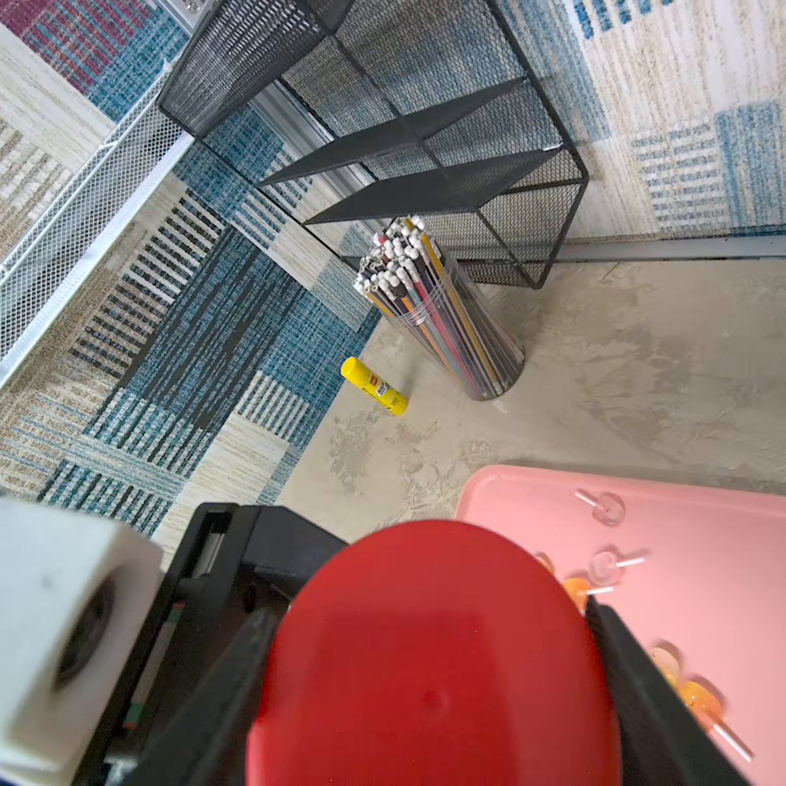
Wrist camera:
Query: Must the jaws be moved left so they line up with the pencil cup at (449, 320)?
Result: no
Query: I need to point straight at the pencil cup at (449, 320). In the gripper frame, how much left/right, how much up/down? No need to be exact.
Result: right: 0.01 m and down: 0.04 m
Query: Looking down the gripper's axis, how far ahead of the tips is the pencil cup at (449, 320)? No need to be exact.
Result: approximately 0.33 m
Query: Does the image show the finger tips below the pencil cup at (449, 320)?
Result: yes
